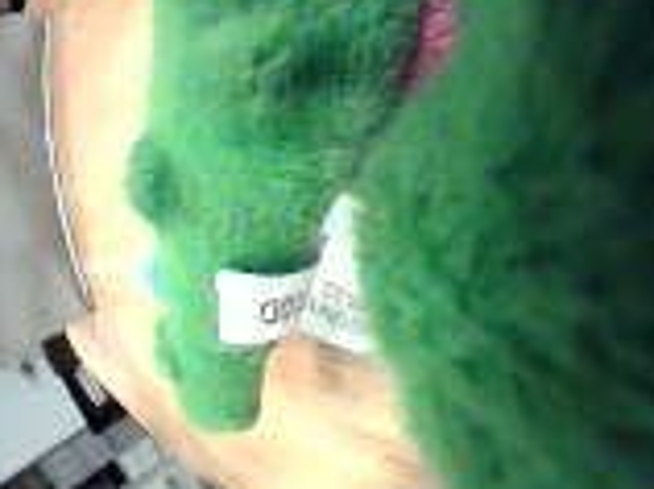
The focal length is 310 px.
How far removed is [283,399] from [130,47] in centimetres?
16.4

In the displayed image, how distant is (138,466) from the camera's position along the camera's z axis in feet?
8.003

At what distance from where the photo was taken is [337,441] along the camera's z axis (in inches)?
3.98

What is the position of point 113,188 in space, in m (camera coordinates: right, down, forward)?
(-0.117, -0.034, 0.155)

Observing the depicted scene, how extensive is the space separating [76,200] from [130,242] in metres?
0.117

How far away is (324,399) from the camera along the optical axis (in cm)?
9.8

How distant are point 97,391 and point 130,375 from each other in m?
2.542

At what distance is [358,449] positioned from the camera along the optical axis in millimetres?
96

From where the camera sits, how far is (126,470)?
7.646 ft

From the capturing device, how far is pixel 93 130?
6.22 inches

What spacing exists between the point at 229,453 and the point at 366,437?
13.5 centimetres

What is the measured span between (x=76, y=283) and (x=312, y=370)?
0.957 feet

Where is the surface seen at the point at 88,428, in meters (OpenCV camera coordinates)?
(-2.101, 1.474, 1.996)

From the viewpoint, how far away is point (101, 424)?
2.027 m

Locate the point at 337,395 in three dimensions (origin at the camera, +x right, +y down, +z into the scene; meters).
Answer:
(0.003, 0.049, 0.093)

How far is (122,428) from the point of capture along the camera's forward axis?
7.242 ft

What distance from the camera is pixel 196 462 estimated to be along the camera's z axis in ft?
0.788

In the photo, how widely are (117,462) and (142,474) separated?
0.323m
